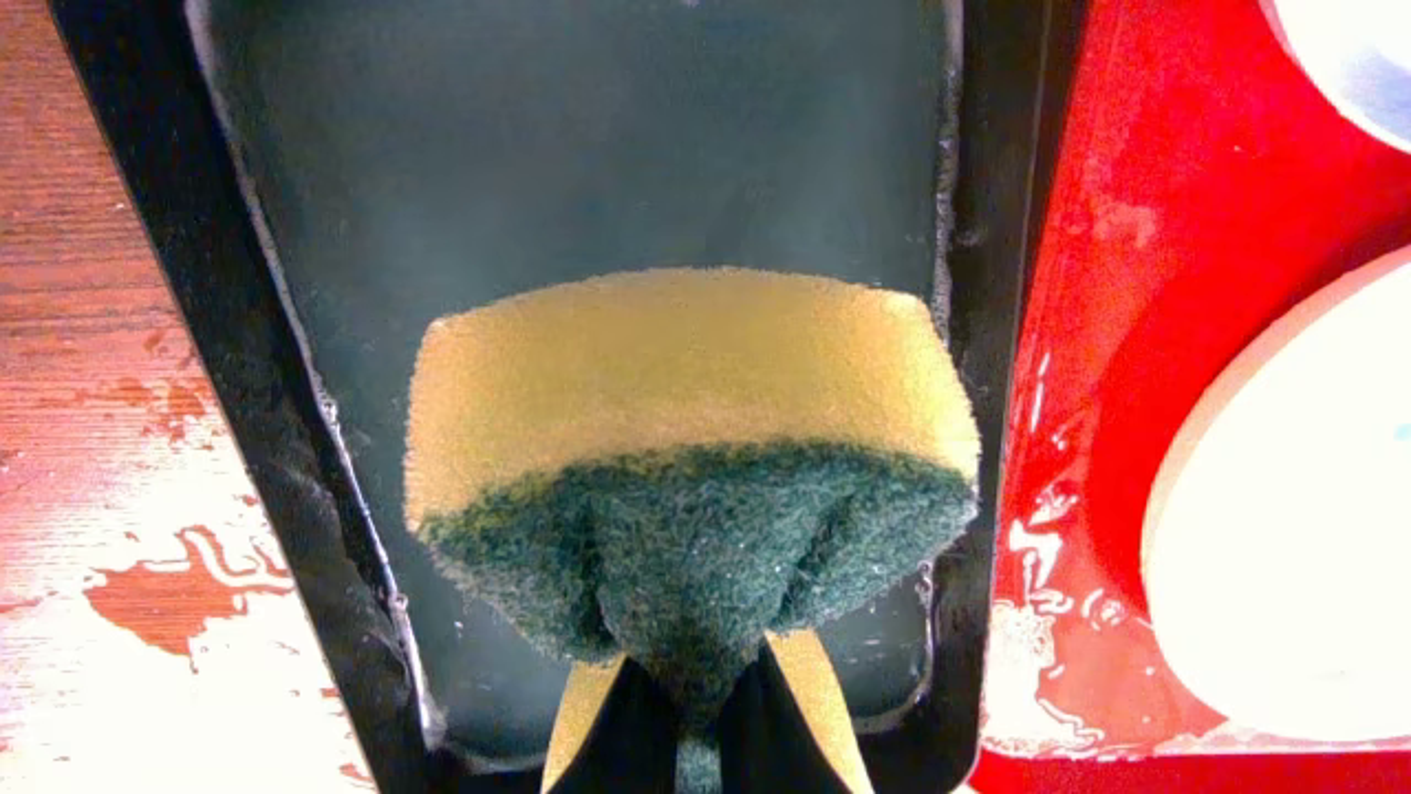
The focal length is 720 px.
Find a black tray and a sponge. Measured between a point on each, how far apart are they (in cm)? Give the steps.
Black tray: at (128, 43), depth ≈ 14.8 cm
Sponge: at (693, 440), depth ≈ 5.5 cm
Gap in the image plane ≈ 14.2 cm
Depth gap = 14.8 - 5.5 = 9.3 cm
Straight-line distance = √(gap in the image plane² + depth gap²) = √(14.2² + 9.3²) = 17.0 cm
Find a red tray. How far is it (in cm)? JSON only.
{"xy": [1231, 197], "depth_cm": 19.2}
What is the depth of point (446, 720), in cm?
25.4
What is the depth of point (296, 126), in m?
0.174
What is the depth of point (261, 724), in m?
0.264
